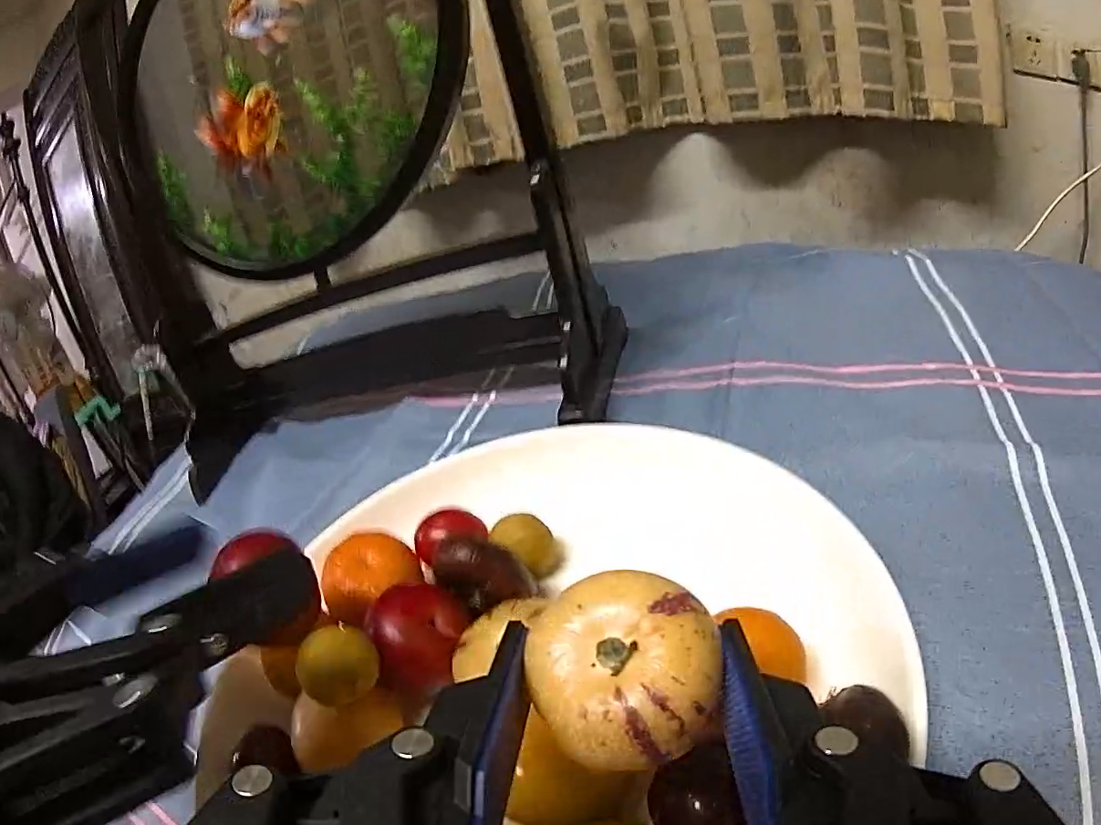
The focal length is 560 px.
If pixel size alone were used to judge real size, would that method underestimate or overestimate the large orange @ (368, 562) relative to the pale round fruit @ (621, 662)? Underestimate
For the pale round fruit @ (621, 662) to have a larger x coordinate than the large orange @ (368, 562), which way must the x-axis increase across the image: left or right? Right
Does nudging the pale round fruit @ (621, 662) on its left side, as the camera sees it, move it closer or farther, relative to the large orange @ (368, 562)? Farther
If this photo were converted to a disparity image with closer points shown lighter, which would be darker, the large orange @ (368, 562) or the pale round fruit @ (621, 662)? The large orange
